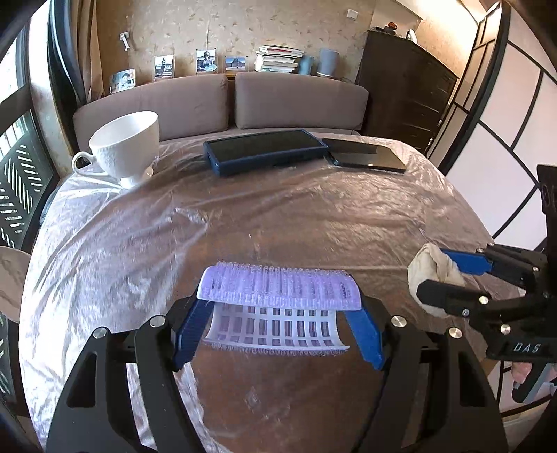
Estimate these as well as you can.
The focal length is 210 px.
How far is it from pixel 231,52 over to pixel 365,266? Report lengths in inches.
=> My estimate is 57.2 in.
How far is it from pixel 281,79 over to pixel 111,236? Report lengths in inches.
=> My estimate is 47.8 in.
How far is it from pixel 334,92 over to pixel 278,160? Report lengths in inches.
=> My estimate is 49.1 in.
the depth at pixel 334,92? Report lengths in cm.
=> Roughly 114.1 cm.
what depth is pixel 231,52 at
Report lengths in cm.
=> Around 99.6 cm.
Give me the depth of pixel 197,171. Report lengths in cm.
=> About 23.2 cm from the camera.
